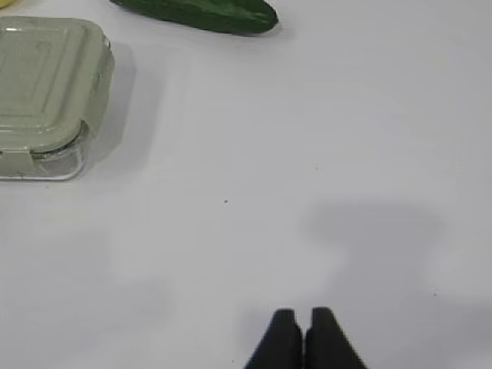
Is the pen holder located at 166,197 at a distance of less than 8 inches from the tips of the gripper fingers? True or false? Not in frame.
Give the pixel coordinates of the lunch box. 24,94
